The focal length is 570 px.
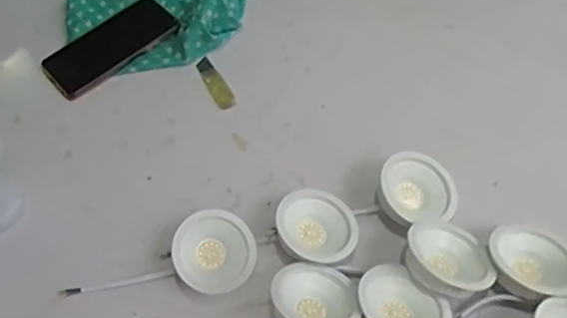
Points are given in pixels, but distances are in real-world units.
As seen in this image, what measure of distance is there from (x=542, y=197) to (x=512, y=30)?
0.729ft

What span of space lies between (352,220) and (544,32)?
34.7 centimetres

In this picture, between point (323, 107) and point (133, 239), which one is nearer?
point (133, 239)

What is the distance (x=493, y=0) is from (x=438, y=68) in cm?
12.9

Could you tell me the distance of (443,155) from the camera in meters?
0.586

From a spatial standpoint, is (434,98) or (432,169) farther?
(434,98)

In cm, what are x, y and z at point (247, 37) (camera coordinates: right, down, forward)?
(-4.4, -14.7, 68.2)

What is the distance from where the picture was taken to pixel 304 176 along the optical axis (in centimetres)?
57.0

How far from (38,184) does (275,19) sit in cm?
34.1

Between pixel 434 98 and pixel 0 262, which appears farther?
pixel 434 98

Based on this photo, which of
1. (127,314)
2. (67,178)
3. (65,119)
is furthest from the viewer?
(65,119)

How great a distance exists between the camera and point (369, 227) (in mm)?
532

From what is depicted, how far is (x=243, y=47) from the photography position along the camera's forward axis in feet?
2.213

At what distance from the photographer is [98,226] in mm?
528

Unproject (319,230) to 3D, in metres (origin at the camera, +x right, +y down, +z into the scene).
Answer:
(0.032, 0.064, 0.520)

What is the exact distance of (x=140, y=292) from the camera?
49.9 centimetres

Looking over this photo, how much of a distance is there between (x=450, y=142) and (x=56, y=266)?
1.322 ft

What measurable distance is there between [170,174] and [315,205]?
15.5 cm

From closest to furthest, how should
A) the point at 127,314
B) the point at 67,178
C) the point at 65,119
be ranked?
the point at 127,314, the point at 67,178, the point at 65,119

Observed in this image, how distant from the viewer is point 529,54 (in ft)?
2.158

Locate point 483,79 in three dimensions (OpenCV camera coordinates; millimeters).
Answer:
(217, -88, 644)

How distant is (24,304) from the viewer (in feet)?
1.600

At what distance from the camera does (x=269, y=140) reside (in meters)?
0.593
